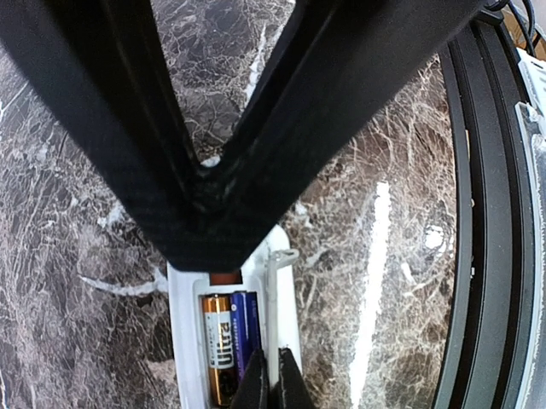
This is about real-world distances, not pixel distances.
Now find how far the spot at [460, 78] is from the spot at [428, 270]. Around 12.7 centimeters, point to point.
Now find how far the spot at [466, 361] is from the spot at [287, 368]. Approximately 9.8 centimeters.
Which is at less depth: the spot at [319, 348] or the spot at [460, 78]? Pretty sure it's the spot at [319, 348].
what depth is the spot at [466, 361] at About 10.3 centimeters.
